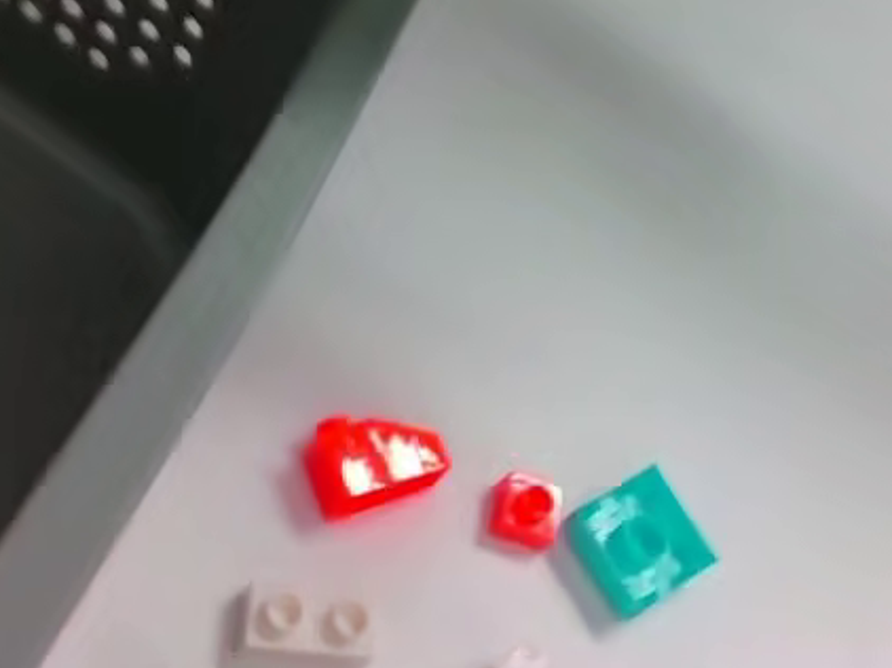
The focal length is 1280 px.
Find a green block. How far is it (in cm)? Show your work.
Pixel: (635, 537)
Opposite edges: (605, 493), (669, 592)
Size in the image = √((669 − 605)² + (592 − 493)²) = 118 px
Real size ≈ 3.1 cm
Distance = focal length × real size ÷ size in the image = 1280 × 3.1 ÷ 118 = 33.6 cm
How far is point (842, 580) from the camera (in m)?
0.38
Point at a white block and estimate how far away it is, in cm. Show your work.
Pixel: (292, 628)
Opposite edges: (240, 623), (371, 645)
Size in the image = √((371 − 240)² + (645 − 623)²) = 133 px
Real size ≈ 3.2 cm
Distance = focal length × real size ÷ size in the image = 1280 × 3.2 ÷ 133 = 30.8 cm
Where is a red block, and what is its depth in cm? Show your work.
Pixel: (366, 464)
Opposite edges: (309, 477), (435, 435)
Size in the image = √((435 − 309)² + (477 − 435)²) = 133 px
Real size ≈ 3.4 cm
Distance = focal length × real size ÷ size in the image = 1280 × 3.4 ÷ 133 = 32.7 cm
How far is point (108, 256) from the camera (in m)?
0.34
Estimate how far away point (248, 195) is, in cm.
17.8
